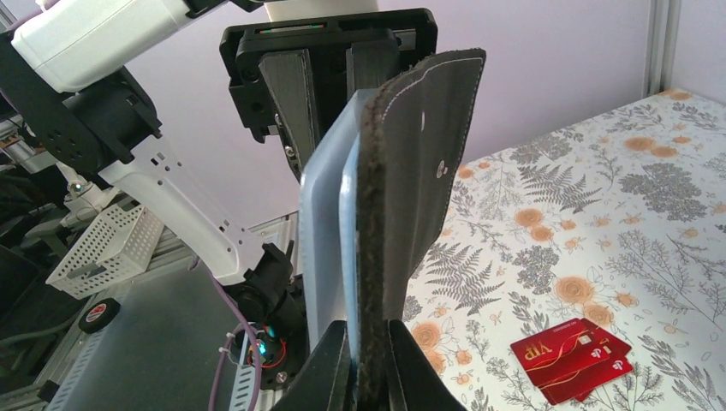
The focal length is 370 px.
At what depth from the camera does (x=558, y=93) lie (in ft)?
2.351

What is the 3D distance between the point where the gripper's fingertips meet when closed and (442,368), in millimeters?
390

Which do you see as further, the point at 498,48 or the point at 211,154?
the point at 211,154

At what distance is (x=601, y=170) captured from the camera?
1.945 feet

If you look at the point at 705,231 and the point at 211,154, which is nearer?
the point at 705,231

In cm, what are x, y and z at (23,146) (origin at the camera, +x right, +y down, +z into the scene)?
(-69.0, -12.5, 73.6)

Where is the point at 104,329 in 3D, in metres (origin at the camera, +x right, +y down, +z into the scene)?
(-0.536, 0.248, 0.750)

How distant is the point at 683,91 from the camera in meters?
0.670

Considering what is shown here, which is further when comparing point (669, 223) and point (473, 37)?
point (473, 37)

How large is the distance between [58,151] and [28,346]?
1.722m

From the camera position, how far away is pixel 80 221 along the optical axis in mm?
1256

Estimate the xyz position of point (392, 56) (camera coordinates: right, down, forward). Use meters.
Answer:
(0.012, -0.064, 0.152)

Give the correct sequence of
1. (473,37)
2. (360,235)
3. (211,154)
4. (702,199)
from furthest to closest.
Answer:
1. (211,154)
2. (473,37)
3. (702,199)
4. (360,235)

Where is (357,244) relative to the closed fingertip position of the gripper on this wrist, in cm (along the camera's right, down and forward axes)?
(-0.3, -2.7, -2.6)

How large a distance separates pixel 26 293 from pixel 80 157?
2133 mm

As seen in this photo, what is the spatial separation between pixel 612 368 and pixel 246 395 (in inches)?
17.78

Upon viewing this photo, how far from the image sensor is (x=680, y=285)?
1.355ft

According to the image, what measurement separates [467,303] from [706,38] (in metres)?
0.595

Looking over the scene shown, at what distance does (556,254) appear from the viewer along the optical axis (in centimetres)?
50.3

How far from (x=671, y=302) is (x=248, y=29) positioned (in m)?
0.495

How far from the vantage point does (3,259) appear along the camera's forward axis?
5.933 feet

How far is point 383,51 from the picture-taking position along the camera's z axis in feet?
0.500

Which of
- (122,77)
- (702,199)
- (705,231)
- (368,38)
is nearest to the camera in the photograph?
(368,38)

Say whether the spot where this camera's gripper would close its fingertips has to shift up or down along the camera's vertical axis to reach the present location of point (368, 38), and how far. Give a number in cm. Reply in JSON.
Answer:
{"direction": "up", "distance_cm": 10.6}

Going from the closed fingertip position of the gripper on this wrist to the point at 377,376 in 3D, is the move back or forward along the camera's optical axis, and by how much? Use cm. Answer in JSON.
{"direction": "back", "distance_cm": 2.1}

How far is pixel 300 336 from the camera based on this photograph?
21.12 inches

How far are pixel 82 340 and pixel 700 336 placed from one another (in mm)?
1006
